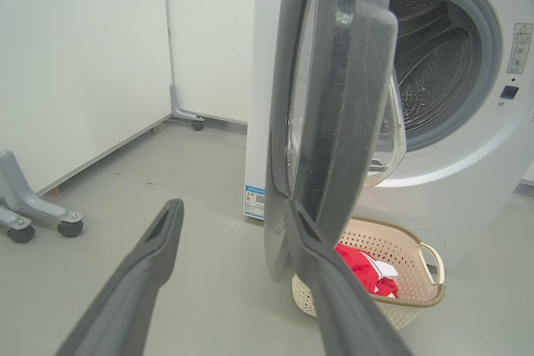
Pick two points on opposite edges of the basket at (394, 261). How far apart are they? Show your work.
True size ≈ 21.8 cm
Edge pixels: (364, 218), (426, 307)
Size in pixels = √((426 - 364)² + (307 - 218)²) = 108 px
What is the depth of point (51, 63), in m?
0.715
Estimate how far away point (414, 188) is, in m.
0.530
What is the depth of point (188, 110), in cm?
130.5
